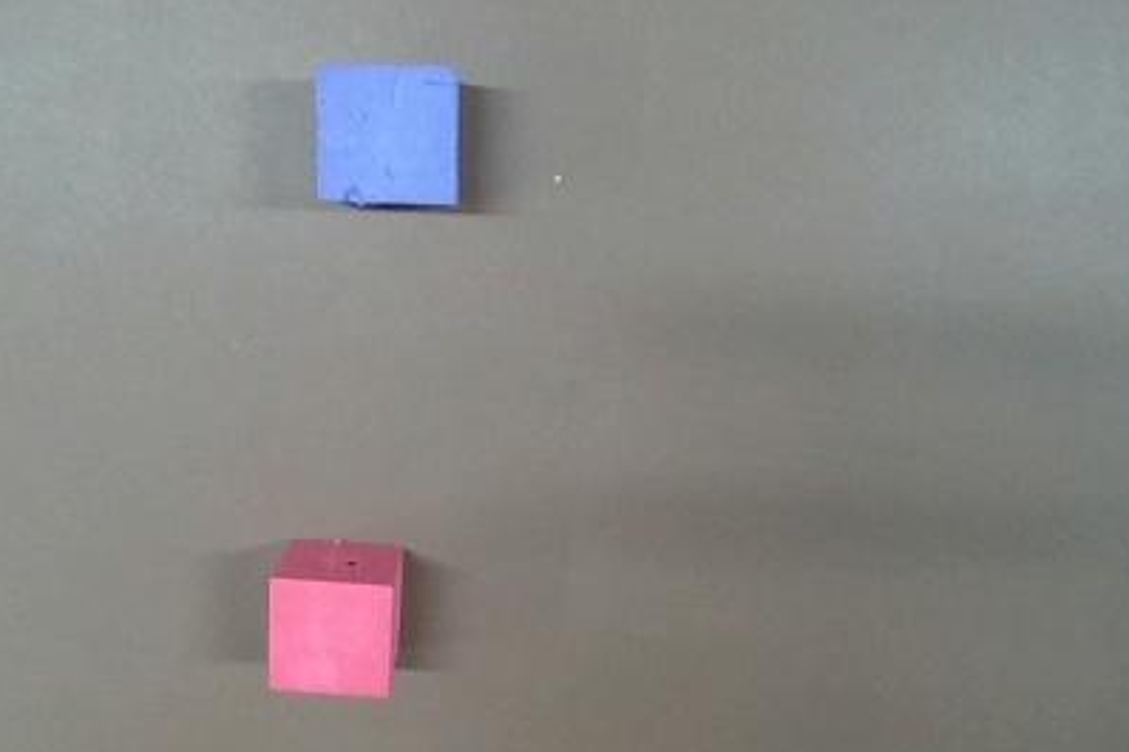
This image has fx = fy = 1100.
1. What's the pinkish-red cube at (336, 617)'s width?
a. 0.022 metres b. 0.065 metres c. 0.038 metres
b. 0.065 metres
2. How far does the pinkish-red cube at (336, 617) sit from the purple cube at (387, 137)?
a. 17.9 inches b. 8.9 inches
b. 8.9 inches
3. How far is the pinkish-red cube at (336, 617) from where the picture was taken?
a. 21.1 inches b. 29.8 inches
a. 21.1 inches
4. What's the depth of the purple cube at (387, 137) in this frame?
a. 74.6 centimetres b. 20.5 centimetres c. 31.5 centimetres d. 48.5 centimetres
d. 48.5 centimetres
